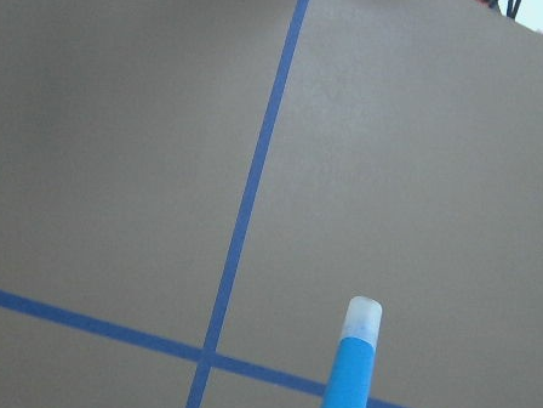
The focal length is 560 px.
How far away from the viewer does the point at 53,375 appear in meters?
0.378

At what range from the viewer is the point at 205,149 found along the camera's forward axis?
44.9 centimetres

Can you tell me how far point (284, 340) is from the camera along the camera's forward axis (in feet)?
1.429

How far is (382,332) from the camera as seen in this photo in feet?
1.522

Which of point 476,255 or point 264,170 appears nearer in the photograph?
point 264,170

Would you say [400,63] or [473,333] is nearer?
[473,333]

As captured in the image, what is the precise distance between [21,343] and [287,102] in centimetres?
27.7

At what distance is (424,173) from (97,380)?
326mm

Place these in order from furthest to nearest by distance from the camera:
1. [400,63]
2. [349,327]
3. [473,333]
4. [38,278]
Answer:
[400,63] > [473,333] > [38,278] > [349,327]

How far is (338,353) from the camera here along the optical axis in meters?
0.230

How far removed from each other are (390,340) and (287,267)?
10.7cm

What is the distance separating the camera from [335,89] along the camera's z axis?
502 millimetres

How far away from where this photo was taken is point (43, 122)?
41.3 centimetres

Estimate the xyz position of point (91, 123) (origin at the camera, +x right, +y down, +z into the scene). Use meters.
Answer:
(-0.135, -0.061, 0.424)

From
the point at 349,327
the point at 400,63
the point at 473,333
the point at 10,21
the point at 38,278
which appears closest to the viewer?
the point at 349,327

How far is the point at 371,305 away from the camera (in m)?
0.268

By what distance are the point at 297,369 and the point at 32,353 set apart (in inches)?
7.55

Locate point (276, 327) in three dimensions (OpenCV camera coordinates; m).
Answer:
(0.004, 0.096, 0.436)

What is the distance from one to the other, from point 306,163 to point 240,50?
0.111 metres

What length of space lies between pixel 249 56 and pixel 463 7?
0.244 metres

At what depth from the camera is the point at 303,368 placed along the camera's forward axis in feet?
1.430

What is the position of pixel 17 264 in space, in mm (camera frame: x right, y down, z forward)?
(-174, 41, 386)
